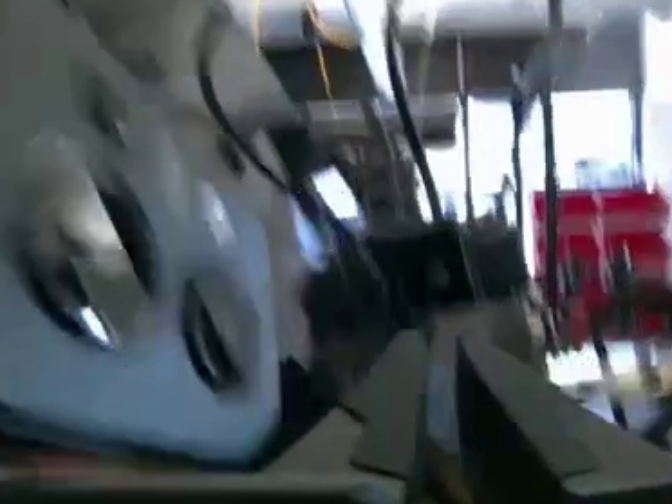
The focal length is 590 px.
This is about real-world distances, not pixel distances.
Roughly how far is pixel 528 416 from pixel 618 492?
0.77 inches

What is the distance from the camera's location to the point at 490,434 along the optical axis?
0.083 meters

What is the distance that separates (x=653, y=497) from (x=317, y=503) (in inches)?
1.10

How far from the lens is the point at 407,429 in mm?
68

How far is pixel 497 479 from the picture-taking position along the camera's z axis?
81 mm

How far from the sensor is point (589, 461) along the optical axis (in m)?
0.058

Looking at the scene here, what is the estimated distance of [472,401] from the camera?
0.091m

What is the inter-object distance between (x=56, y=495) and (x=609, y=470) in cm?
4.9

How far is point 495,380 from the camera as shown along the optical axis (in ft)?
0.268

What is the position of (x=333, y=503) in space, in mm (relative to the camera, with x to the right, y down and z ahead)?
(0, 15, 35)

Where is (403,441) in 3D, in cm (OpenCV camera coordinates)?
(0.8, 2.2, 6.6)

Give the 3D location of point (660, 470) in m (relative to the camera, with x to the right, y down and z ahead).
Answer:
(0.033, 0.022, 0.056)

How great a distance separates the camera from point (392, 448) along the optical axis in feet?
0.210

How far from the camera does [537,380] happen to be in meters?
0.079

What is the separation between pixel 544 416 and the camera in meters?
0.069
